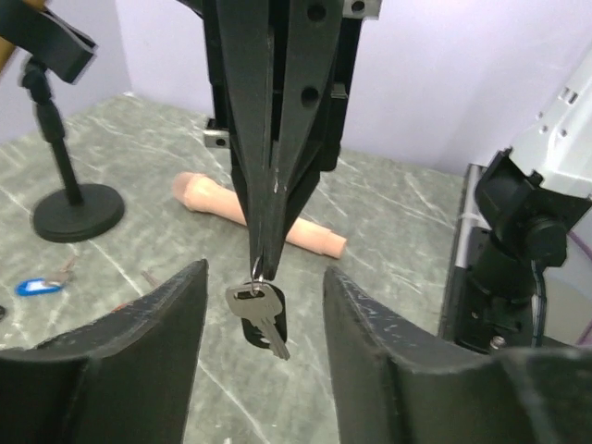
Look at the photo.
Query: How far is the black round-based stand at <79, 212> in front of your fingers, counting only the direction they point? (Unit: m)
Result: about 0.239m
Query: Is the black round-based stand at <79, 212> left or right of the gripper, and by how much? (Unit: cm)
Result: 24.6cm left
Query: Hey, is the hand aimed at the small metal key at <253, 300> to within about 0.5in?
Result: nope
